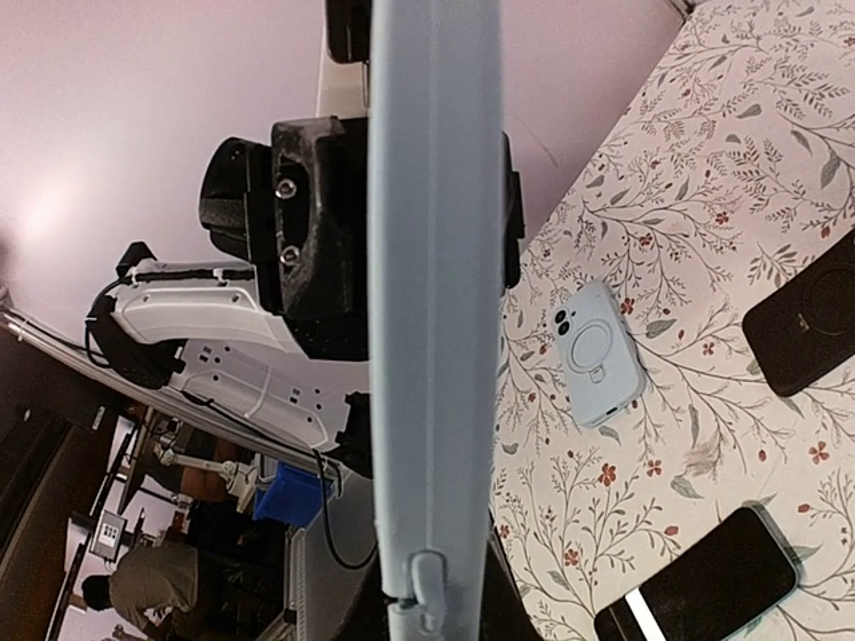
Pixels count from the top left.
Which of the black phone seen at (x=735, y=574) or the dark phone seen at (x=799, y=333) would a wiper moving upward from the image's bottom border reach sooner?
a. the dark phone
b. the black phone
b. the black phone
Rotate this image 180 degrees: would the dark phone seen at (x=799, y=333) then appear lower than the black phone seen at (x=735, y=574)?
a. yes
b. no
a. yes
